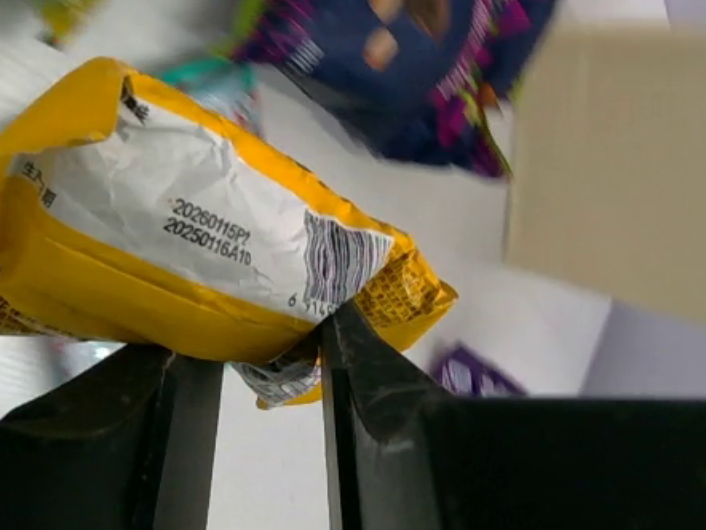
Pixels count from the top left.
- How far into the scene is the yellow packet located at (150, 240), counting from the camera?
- Looks like 9 cm.
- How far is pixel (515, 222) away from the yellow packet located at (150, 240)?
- My estimate is 51 cm.
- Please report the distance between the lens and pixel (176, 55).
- Around 27 cm.
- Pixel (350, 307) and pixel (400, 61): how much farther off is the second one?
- I'd say 18 cm.
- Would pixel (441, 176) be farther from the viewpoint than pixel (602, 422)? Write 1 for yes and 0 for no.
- 1
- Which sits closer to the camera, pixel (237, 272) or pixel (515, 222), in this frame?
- Pixel (237, 272), by the look of it.
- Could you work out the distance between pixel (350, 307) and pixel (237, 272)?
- That's roughly 4 cm.
